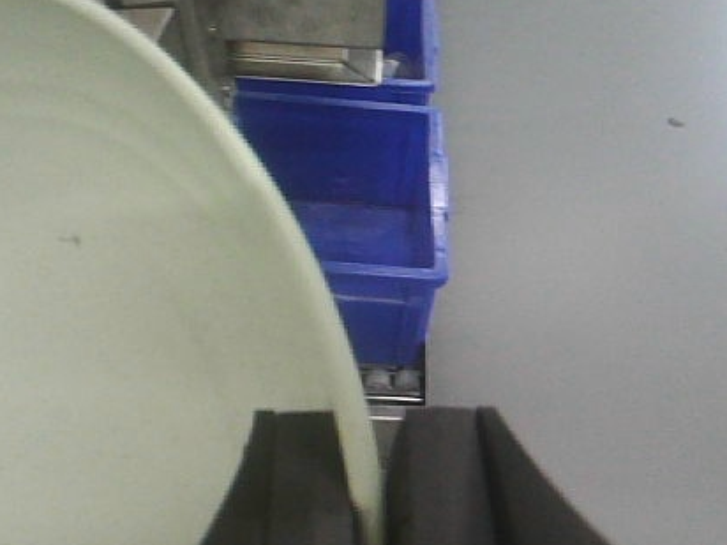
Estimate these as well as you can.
pixel (410, 462) further from lens than pixel (657, 124)
Answer yes or no.

no

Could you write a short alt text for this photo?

A robot gripper's view of a pale round object in front of a blue plastic bin and a plain gray surface.

Quick check: how far is the green plate at (43, 365) from pixel (657, 124)? Use inches. Tell me briefly.

approx 67.7 inches

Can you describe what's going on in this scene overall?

A large, pale greenish-white object with a curved rim fills the left side of the view, and dark gripper fingers show at the bottom edge. Behind it are blue plastic bins and some metal parts, with a mostly bare gray surface on the right. The picture is rather soft and grainy.

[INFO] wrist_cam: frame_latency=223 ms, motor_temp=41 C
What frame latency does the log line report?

The log line reports a frame latency of 223 ms.

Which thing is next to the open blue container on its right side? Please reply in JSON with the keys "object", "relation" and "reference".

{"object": "gray surface", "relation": "next to", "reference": "blue container"}

Range to the green plate at (43, 365)? Use inches. Tell me briefly.

I'd say 7.0 inches.

